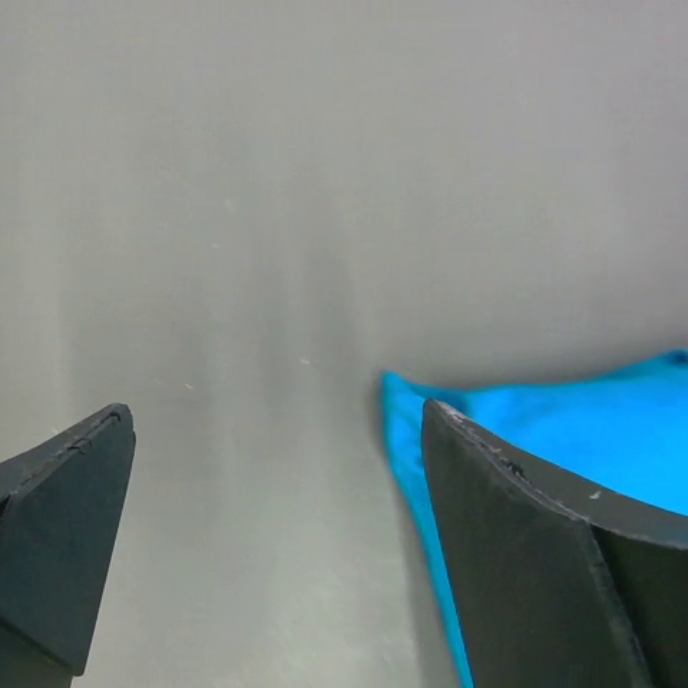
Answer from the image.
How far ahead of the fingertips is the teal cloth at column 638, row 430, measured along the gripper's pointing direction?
4.6 centimetres
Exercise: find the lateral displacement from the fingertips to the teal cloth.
15.8 centimetres right
